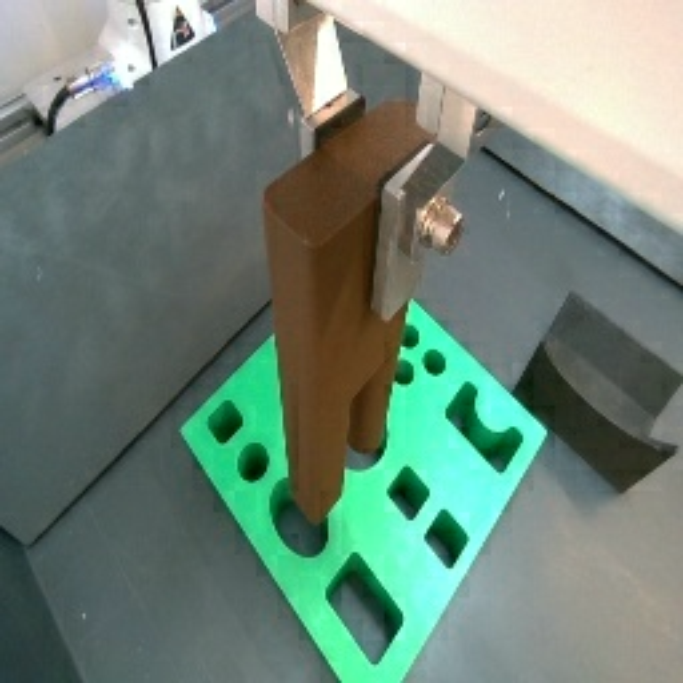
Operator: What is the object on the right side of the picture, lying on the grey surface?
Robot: It is a dark block with a curved hollow along one side.
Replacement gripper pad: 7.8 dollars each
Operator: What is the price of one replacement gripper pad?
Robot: 7.8 dollars
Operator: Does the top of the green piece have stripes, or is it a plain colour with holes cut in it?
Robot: Plain, with holes cut in it.
Operator: distance camera the spot at pixel column 505, row 454
Give it in cm.
Robot: 39.3
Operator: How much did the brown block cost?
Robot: Can't tell from the photo.
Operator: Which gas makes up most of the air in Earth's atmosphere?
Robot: Nitrogen makes up most of the air in Earth's atmosphere.
